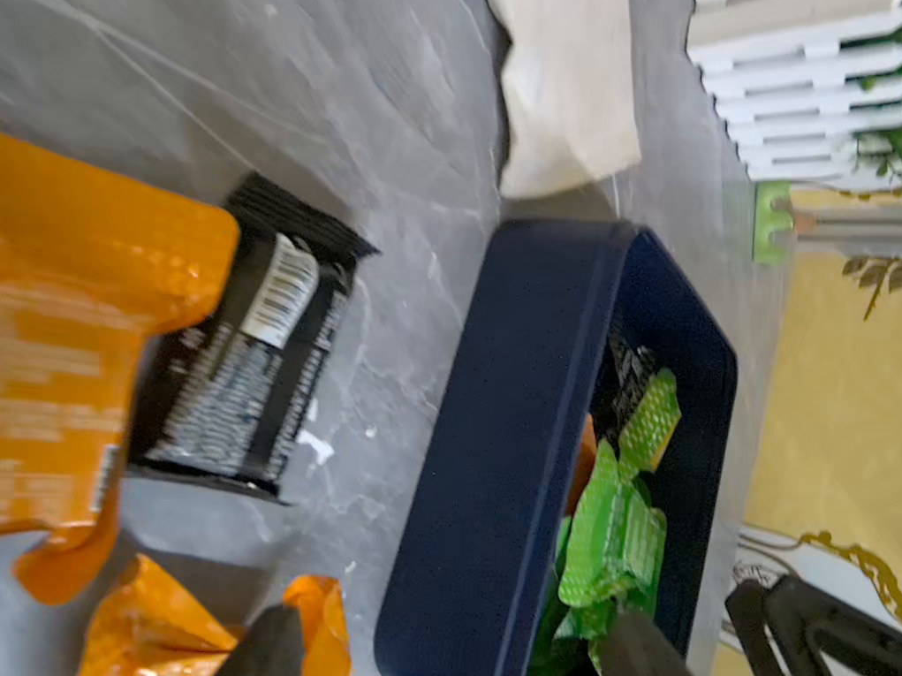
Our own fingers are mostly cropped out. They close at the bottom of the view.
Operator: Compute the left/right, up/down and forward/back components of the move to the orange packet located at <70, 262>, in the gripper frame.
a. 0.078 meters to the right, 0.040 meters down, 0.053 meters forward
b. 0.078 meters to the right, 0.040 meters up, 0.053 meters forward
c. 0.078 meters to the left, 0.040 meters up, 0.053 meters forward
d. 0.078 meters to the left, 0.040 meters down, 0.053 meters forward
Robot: c. 0.078 meters to the left, 0.040 meters up, 0.053 meters forward
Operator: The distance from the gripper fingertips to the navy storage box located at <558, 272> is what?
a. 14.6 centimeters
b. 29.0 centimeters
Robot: a. 14.6 centimeters
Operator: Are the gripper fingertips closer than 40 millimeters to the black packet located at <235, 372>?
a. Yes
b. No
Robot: b. No
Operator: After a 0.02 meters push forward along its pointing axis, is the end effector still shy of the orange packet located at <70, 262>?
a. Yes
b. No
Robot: a. Yes
